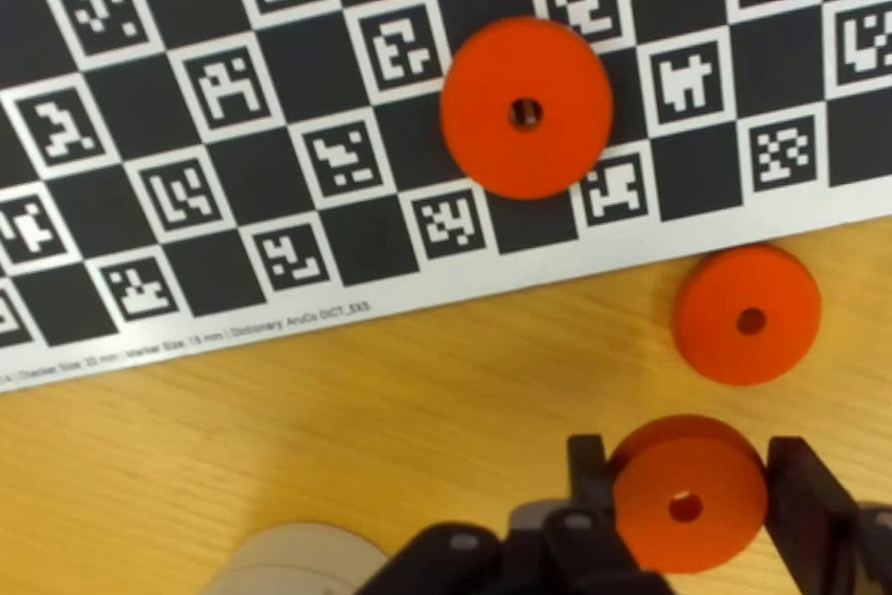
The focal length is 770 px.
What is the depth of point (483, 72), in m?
0.161
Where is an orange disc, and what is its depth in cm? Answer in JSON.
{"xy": [688, 487], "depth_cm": 16.1}
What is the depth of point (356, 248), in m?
0.189
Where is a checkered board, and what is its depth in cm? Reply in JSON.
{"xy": [177, 189], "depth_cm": 18.2}
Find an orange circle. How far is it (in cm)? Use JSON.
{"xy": [526, 61], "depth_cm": 16.0}
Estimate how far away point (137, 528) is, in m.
0.231
